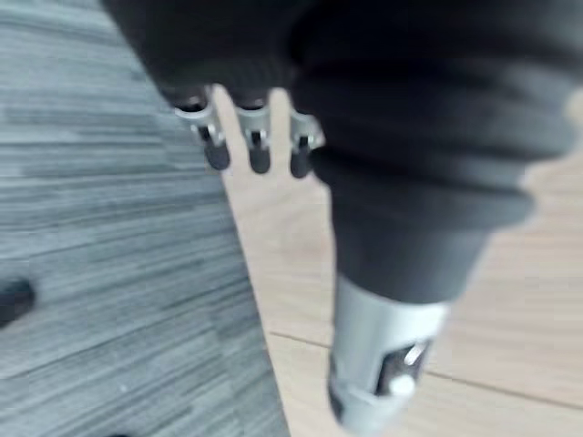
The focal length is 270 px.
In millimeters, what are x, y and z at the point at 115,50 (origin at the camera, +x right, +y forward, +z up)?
(-387, 583, 368)

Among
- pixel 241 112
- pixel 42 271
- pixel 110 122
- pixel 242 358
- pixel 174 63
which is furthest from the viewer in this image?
pixel 242 358

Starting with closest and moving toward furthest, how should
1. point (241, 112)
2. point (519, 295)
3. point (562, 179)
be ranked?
point (241, 112) < point (562, 179) < point (519, 295)

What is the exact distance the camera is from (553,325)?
0.266 metres

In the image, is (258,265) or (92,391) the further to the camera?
(258,265)

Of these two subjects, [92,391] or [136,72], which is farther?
[136,72]

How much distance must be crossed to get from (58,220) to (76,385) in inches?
11.17

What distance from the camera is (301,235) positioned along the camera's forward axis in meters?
0.597

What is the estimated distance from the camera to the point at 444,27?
34 millimetres

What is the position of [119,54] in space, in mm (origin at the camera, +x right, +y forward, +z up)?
(-380, 587, 363)

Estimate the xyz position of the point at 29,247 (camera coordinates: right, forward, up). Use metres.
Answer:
(-0.444, 0.453, -0.038)

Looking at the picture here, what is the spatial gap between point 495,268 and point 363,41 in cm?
33.2

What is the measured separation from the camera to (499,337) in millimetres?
297

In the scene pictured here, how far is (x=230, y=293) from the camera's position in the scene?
662mm

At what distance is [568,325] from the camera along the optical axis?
25.7 centimetres

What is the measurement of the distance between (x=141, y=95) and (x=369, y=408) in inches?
28.31

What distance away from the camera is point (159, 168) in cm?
60.3

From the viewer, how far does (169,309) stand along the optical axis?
0.573 meters

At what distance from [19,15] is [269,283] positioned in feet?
2.350

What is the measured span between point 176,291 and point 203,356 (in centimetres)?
15.5

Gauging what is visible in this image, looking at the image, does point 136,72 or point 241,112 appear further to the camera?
point 136,72

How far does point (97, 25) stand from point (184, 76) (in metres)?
0.744

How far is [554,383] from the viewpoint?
26.6cm
